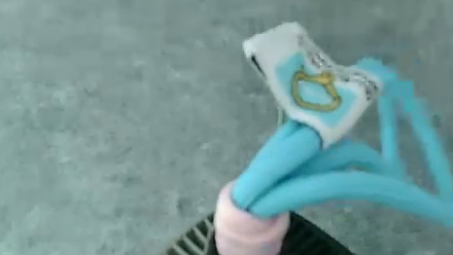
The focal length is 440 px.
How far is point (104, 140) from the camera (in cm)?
20.0
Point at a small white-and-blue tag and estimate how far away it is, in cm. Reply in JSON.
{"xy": [313, 86], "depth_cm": 9.4}
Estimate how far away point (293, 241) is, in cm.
11.2
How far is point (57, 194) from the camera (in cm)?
20.2
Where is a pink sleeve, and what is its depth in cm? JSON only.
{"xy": [247, 240], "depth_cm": 10.0}
